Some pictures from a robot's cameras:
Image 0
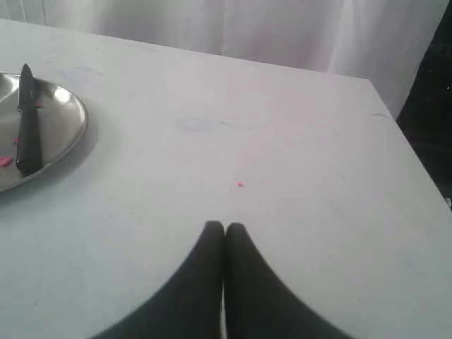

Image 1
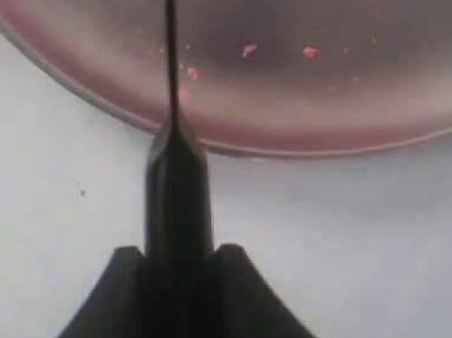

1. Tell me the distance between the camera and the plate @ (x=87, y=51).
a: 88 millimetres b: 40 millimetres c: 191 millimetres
c
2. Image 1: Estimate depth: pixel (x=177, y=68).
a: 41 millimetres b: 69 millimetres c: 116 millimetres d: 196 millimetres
d
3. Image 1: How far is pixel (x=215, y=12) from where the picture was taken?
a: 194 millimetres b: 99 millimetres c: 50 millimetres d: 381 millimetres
a
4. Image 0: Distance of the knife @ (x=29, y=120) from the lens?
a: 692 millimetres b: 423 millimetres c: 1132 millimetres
b
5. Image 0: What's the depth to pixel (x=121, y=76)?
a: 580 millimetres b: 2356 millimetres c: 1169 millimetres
a
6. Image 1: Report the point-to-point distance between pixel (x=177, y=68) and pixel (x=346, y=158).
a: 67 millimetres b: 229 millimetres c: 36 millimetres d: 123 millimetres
a
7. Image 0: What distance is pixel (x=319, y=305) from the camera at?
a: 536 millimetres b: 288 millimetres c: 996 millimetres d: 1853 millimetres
b
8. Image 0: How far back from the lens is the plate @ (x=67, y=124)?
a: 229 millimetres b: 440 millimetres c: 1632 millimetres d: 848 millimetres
b
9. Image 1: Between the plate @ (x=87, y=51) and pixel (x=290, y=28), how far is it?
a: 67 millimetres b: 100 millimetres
a
